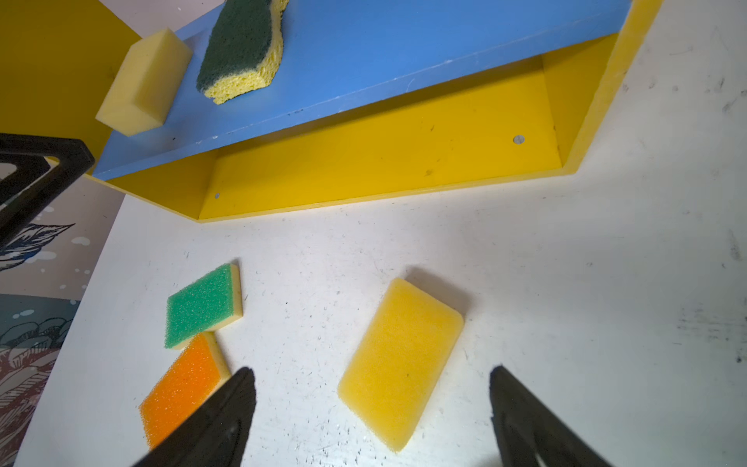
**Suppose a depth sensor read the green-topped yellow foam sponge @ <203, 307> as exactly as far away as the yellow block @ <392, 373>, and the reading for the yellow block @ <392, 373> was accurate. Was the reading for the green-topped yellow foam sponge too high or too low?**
too low

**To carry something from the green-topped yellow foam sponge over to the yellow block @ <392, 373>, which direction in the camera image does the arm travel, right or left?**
right

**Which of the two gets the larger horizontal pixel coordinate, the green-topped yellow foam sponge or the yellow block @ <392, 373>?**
the yellow block

